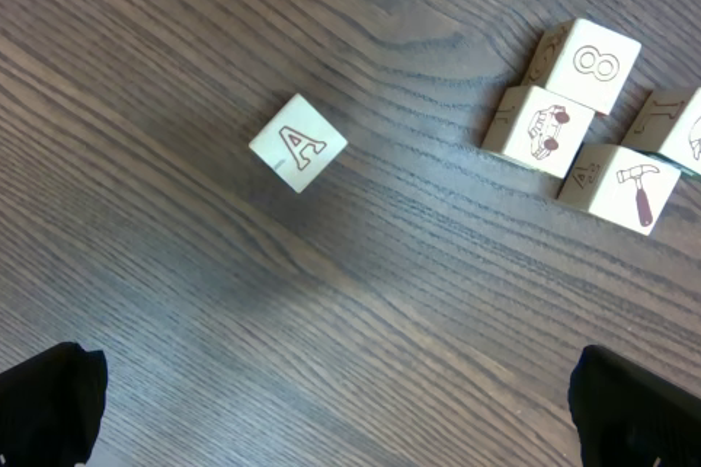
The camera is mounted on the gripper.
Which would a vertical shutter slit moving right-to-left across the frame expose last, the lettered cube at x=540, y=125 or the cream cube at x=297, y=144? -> The cream cube.
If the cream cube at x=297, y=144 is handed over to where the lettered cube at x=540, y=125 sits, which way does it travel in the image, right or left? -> Right.
